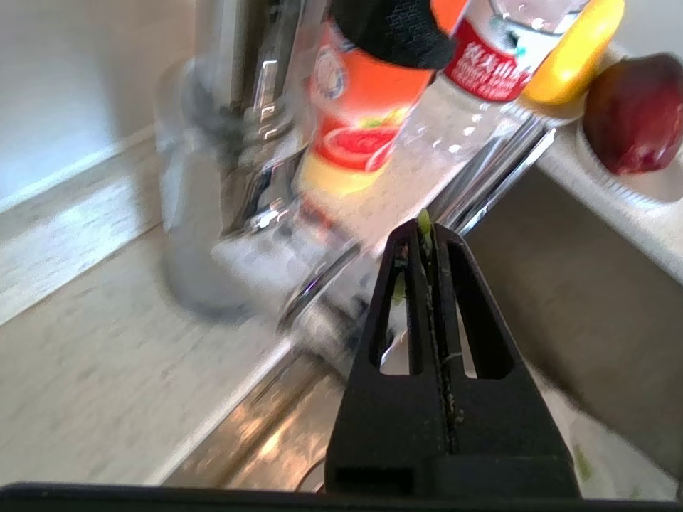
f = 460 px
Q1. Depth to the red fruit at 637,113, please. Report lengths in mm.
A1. 334 mm

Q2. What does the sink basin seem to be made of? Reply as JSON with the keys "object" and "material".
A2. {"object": "sink basin", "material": "metal"}

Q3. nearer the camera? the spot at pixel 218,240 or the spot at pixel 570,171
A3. the spot at pixel 218,240

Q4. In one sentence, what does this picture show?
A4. A black gripper reaches over a sink, with bottles and a dark red fruit on the counter around it.

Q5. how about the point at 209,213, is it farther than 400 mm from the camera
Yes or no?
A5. no

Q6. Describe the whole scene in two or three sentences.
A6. The view looks down past a black two-fingered gripper, which has a bit of something green at its tips, toward a metal sink set in a pale counter. Behind it are an orange bottle with a black top, a clear bottle with a red label, a yellow item and a dark red fruit on a small white dish. Shiny metal parts and a clear container stand to the left, and parts of the picture are blurry.

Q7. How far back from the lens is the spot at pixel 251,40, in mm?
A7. 127 mm

